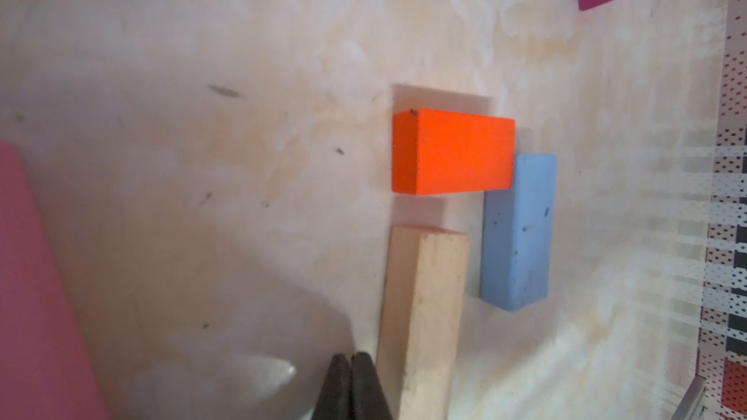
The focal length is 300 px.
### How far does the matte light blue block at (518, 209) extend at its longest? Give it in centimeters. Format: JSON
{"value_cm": 5.8}

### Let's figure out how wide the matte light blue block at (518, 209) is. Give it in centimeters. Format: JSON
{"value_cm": 3.1}

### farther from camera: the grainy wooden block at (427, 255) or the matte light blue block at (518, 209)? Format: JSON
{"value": "matte light blue block"}

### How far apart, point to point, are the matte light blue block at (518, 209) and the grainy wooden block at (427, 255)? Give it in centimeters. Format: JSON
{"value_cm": 4.9}

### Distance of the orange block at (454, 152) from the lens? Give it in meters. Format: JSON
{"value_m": 0.096}

